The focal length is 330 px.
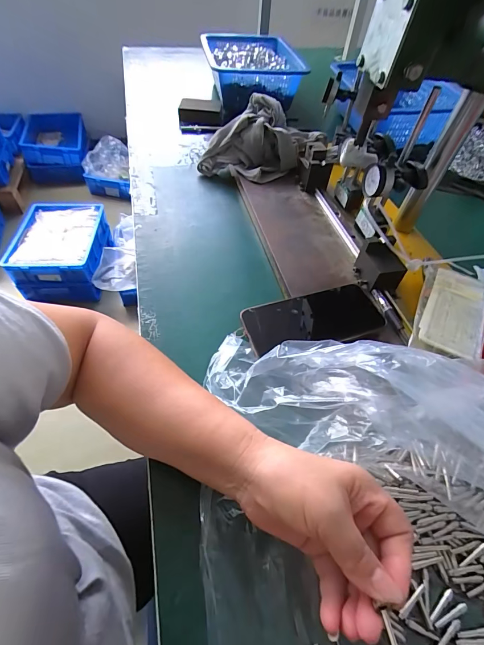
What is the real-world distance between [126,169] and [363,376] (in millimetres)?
1960

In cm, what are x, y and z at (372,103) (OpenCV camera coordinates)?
(13.8, -23.2, 35.3)

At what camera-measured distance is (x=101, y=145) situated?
185.0 cm

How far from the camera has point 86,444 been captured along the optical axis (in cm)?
109.8

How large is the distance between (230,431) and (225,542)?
8.8 cm

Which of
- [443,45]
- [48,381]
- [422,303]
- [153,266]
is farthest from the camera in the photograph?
[153,266]

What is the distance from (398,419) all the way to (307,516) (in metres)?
0.154

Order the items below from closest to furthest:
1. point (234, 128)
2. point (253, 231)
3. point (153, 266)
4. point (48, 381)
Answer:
point (48, 381) < point (153, 266) < point (253, 231) < point (234, 128)

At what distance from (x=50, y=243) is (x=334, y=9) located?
1613 millimetres

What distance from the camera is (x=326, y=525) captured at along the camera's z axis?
0.673 ft

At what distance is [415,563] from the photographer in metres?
0.265

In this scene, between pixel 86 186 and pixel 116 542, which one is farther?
pixel 86 186

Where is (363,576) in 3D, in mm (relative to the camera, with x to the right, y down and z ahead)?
(74, 156, 203)

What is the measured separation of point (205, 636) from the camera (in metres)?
0.235

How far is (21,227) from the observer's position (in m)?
1.483

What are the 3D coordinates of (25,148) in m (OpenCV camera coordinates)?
(-1.247, -1.004, 1.919)

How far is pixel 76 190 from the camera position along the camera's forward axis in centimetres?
195.8

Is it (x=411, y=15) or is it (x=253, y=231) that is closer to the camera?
(x=411, y=15)

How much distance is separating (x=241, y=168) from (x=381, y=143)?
240mm

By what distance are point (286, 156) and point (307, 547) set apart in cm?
58.4

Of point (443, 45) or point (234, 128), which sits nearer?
point (443, 45)

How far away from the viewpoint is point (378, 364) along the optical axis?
30.7cm

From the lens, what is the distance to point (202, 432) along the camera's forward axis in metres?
0.255
